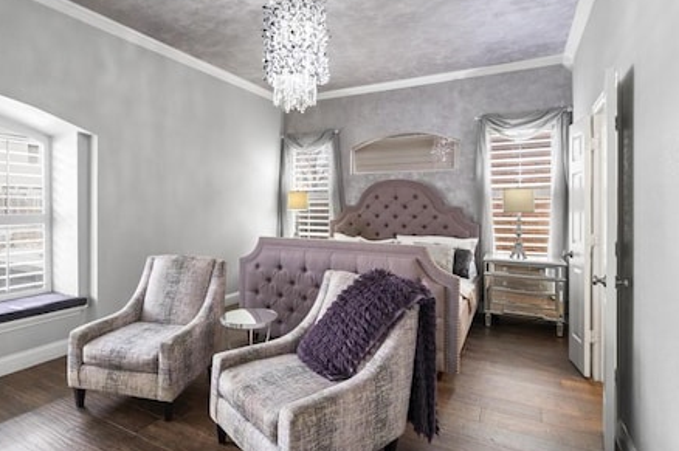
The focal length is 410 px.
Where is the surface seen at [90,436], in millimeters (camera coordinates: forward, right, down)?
(2191, -1424, 1196)

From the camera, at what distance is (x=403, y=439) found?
8.06 ft

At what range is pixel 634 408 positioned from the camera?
2.31 m

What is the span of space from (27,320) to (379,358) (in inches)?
112

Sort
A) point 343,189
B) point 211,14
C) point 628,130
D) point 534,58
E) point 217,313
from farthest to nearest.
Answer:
1. point 343,189
2. point 534,58
3. point 211,14
4. point 217,313
5. point 628,130

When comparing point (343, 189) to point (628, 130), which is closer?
point (628, 130)

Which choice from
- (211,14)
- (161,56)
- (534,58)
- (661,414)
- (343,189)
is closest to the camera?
(661,414)

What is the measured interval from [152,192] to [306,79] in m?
2.09

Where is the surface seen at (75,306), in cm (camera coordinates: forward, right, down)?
(333, -234, 71)

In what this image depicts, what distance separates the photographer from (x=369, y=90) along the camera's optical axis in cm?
556

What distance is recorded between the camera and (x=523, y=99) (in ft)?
16.1

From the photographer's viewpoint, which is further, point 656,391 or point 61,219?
point 61,219

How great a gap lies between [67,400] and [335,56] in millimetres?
3976

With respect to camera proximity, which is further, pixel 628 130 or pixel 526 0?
pixel 526 0

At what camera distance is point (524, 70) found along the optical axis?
16.0 ft

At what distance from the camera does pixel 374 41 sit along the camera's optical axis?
406 cm

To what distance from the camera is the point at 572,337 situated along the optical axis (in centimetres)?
378

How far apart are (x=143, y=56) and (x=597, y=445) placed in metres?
4.61

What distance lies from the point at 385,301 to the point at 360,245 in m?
1.26

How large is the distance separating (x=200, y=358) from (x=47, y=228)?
2084mm

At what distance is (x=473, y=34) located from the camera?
4.02 m

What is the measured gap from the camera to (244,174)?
5.33 meters

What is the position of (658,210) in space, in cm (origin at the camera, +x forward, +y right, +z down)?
(187, 129, -7)
